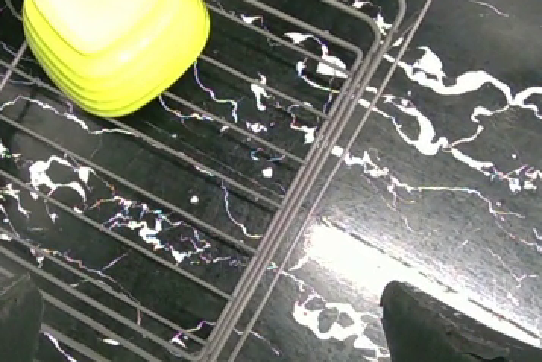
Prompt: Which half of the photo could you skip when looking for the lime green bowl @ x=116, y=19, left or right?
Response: right

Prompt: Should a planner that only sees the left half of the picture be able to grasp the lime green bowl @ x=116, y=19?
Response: yes

